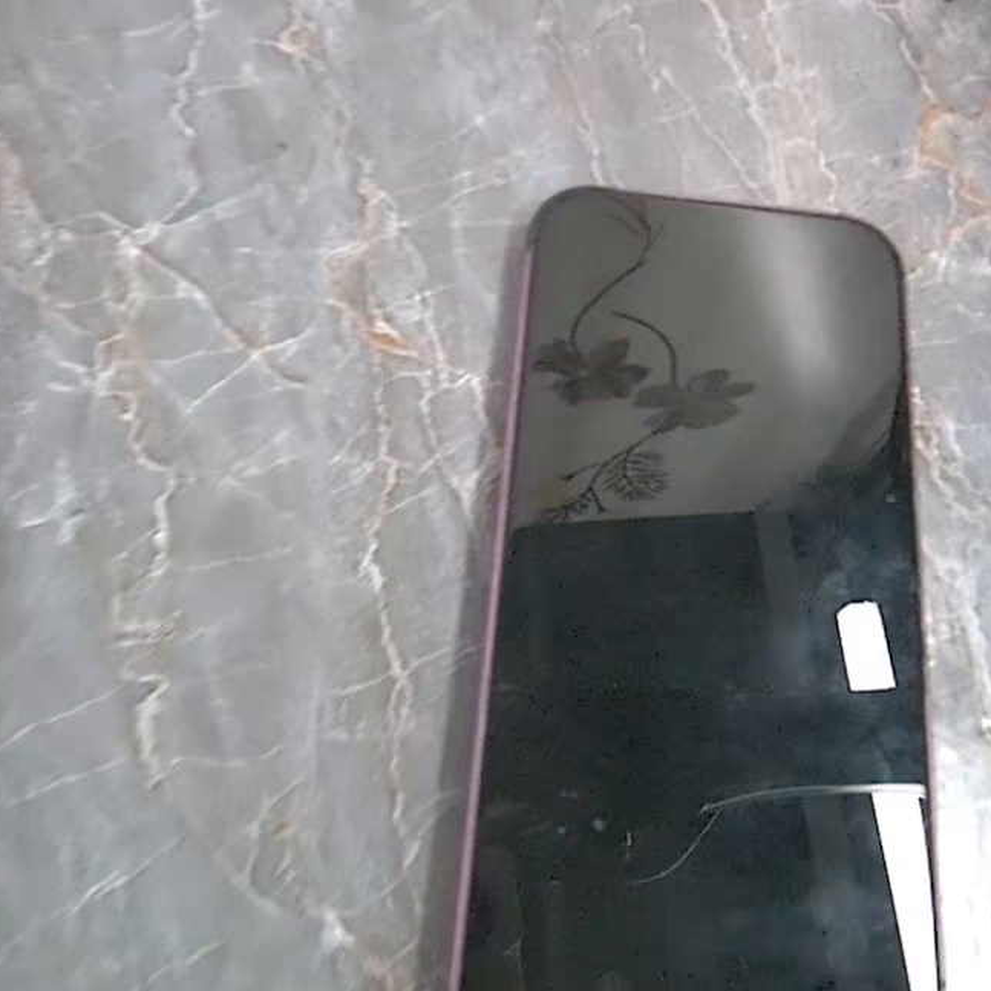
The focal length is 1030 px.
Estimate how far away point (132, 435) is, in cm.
18.6
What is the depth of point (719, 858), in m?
0.159
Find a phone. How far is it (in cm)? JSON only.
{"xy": [705, 680], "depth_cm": 16.9}
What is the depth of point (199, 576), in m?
0.177
